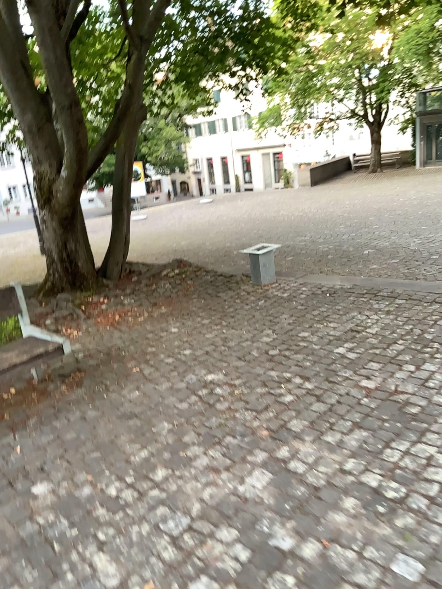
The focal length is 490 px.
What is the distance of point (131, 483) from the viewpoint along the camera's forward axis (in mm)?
2324

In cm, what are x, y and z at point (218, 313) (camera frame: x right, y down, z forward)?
(-3, 19, 469)

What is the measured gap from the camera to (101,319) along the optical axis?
4910 mm

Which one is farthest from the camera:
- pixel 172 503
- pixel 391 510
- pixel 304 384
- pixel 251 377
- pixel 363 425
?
pixel 251 377

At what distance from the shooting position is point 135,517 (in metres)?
2.10

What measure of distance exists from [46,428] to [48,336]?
1.96ft

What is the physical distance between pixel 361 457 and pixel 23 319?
8.08 ft

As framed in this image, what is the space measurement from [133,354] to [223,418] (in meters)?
1.37

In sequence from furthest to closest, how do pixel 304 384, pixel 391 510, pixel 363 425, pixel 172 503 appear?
pixel 304 384
pixel 363 425
pixel 172 503
pixel 391 510

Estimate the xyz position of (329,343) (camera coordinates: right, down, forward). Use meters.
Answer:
(0.80, 0.37, 3.66)

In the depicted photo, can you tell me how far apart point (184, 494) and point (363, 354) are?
1718 millimetres

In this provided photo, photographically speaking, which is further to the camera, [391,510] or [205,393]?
[205,393]

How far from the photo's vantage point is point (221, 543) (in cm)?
190

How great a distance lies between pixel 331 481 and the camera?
2160 mm

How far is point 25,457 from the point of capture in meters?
2.65

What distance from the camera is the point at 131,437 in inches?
107

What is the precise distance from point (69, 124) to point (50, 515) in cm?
347

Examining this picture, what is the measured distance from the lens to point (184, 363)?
3.64m

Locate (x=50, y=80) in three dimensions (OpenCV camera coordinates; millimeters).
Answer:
(-1522, -1887, 4359)

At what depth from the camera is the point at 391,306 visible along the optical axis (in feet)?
14.1

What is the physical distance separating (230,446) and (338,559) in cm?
86
